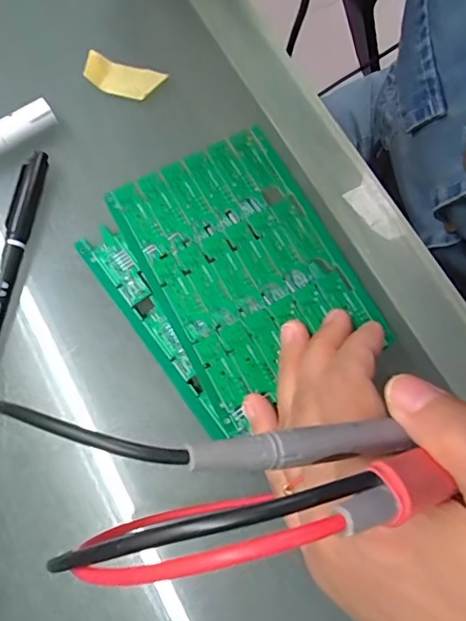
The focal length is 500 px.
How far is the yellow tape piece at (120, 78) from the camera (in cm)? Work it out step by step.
Endpoints: (87, 53), (167, 79)
Actual size: about 4.7 cm
Apparent size = sqrt((167 - 87)^2 + (79 - 53)^2) = 84 px
Depth = focal length * actual size / apparent size = 500 * 4.7 / 84 = 28.0 cm
